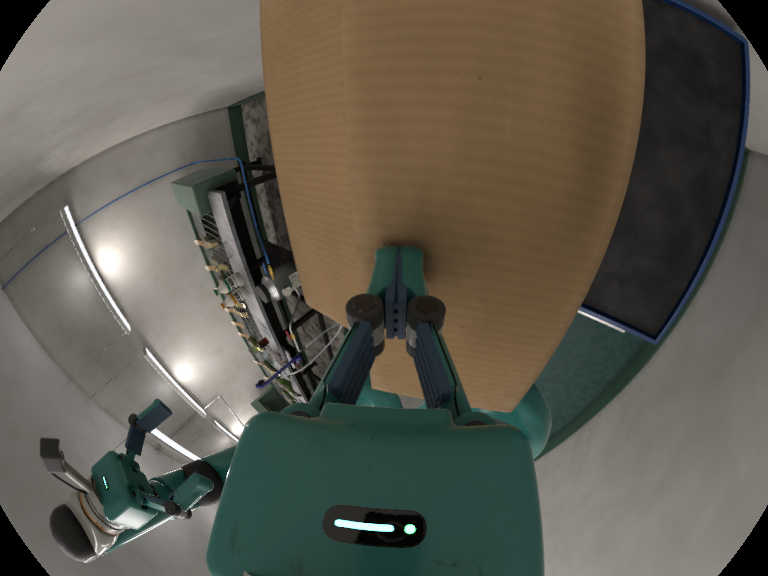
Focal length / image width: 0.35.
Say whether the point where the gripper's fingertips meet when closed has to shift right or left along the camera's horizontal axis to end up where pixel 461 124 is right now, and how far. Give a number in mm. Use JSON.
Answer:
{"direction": "right", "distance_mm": 25}

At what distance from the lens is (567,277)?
4.70 inches

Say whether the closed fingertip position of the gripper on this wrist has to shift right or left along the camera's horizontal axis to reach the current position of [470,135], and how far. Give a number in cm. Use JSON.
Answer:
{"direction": "right", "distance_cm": 2.9}

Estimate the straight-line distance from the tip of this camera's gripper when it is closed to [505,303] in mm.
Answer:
64

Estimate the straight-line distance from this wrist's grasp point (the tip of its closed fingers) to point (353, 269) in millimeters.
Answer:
108

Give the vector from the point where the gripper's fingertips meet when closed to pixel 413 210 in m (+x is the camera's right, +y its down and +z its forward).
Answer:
(0.007, -0.033, -0.011)

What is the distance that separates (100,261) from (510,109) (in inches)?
104.50

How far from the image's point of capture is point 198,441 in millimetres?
2592

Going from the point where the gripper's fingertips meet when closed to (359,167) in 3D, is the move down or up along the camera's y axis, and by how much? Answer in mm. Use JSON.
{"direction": "up", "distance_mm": 54}

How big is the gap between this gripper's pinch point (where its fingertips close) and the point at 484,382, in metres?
0.12

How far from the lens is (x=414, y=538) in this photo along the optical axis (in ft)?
0.10

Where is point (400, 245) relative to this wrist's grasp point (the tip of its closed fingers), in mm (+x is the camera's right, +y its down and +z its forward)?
(1, -18, 3)

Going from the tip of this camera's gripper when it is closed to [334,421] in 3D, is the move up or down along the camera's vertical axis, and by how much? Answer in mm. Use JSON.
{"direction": "down", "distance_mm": 36}

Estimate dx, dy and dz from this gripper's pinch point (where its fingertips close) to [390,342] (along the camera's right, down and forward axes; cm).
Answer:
(-0.3, 4.4, 5.6)

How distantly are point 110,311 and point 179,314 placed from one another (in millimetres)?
753

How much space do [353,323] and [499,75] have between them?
0.384 ft

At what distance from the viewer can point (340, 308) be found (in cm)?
29.1

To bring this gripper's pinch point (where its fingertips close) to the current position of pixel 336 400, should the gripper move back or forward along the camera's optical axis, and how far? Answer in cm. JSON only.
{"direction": "back", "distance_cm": 5.7}

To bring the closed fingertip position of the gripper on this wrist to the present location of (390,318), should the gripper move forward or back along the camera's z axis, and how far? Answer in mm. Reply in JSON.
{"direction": "back", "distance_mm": 25}

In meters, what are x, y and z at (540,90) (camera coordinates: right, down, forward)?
(0.063, -0.080, 0.073)
